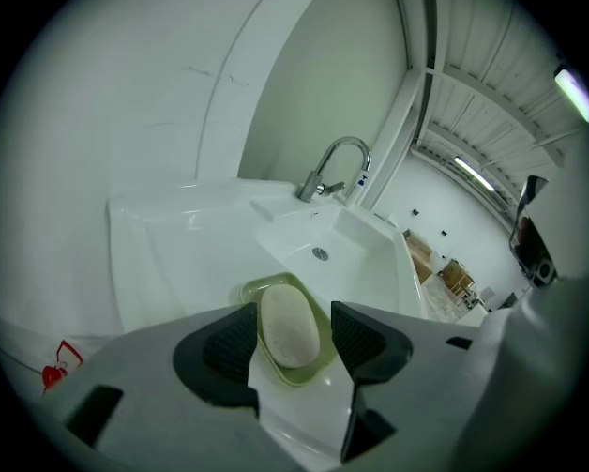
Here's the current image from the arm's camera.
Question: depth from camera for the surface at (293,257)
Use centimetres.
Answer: Approximately 47.3 centimetres.

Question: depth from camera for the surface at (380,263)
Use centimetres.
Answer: 51.4 centimetres from the camera.

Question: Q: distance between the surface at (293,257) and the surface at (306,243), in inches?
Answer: Approximately 4.0 inches.

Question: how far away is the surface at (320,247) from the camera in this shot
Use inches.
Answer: Maybe 22.8 inches.

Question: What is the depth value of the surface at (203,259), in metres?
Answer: I'd estimate 0.194 metres.

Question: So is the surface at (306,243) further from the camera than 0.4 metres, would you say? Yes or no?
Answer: Yes

